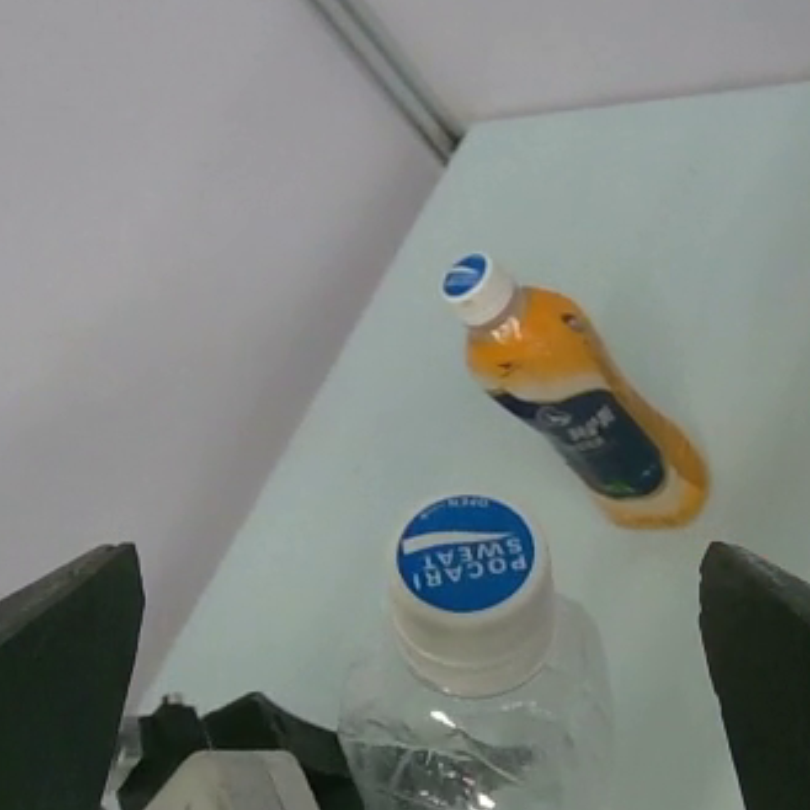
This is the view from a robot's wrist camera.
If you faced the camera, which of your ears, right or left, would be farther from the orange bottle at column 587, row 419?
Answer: Right.
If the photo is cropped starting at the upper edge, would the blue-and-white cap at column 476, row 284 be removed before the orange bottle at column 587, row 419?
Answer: Yes.
